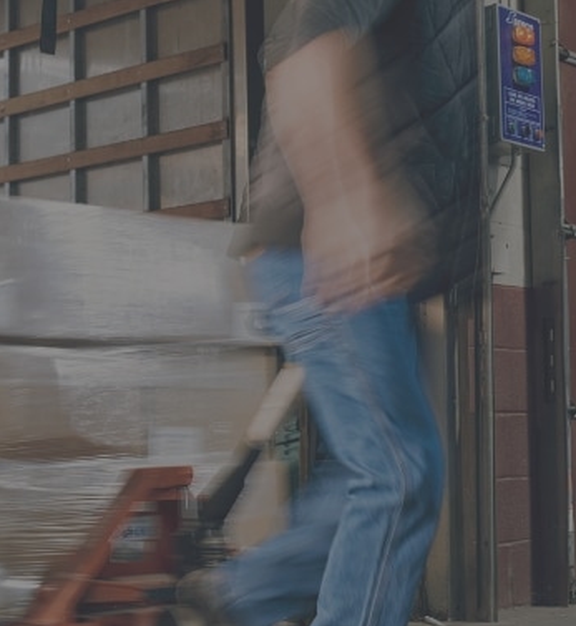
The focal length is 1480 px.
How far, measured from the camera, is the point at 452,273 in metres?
3.03

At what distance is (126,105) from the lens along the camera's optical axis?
25.3 feet

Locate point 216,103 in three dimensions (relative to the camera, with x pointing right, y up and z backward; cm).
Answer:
(-35, 102, -718)

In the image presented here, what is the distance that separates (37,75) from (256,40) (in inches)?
76.2

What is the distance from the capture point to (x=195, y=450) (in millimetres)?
4975

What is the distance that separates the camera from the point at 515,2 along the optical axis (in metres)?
6.59

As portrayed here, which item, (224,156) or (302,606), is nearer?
(302,606)

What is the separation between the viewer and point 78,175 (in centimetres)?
791

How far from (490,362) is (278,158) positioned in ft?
10.1

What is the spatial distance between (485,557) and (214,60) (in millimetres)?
2754

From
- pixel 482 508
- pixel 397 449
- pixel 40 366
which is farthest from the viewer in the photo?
pixel 482 508

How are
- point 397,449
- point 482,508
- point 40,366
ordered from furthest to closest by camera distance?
1. point 482,508
2. point 40,366
3. point 397,449

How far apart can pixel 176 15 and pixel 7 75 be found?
148 cm

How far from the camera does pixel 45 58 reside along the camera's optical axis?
8.32m

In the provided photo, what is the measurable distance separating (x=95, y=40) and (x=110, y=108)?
0.42 meters

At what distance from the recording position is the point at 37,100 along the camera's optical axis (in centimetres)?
825

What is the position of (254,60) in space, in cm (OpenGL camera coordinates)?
(-15, 116, -680)

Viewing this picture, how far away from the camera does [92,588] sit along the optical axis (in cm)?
454

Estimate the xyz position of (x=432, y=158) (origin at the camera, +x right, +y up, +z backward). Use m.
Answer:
(0.30, 0.32, -3.00)

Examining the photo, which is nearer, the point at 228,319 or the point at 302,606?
the point at 302,606

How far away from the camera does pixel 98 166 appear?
783cm

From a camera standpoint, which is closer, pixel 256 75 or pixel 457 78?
pixel 457 78

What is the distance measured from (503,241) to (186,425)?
2025 millimetres
